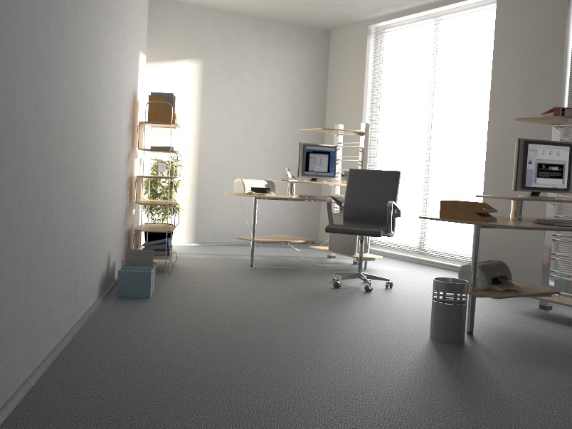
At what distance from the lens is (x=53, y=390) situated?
8.80 feet

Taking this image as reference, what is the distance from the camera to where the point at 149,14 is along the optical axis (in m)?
7.39

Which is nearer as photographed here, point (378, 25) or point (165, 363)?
point (165, 363)

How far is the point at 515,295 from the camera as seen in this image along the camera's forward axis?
160 inches

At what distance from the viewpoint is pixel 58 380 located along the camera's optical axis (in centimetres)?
280

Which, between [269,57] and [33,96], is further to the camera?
[269,57]

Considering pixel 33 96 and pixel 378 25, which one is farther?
pixel 378 25

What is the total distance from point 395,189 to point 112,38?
9.15ft

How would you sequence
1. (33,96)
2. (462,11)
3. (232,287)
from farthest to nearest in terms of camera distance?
1. (462,11)
2. (232,287)
3. (33,96)

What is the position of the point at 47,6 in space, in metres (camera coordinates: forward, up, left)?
(2.74, 0.93, 1.06)

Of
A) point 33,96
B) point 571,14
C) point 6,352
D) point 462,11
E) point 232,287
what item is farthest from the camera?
point 462,11

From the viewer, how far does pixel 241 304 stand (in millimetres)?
4614

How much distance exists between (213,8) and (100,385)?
607cm

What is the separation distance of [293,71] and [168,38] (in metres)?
1.85

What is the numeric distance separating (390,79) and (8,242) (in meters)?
6.31

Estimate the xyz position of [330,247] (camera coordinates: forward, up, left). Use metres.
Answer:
(7.04, -0.37, -0.49)

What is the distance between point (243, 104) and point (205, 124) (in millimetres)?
613

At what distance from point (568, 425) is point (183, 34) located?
249 inches

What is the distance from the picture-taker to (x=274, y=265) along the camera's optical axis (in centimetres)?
666

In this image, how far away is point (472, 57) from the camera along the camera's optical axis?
7025 millimetres

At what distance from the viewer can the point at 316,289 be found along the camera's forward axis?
5382mm

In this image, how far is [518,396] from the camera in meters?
3.00

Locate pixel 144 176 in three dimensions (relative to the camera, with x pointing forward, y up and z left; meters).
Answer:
(5.72, 0.35, 1.30)
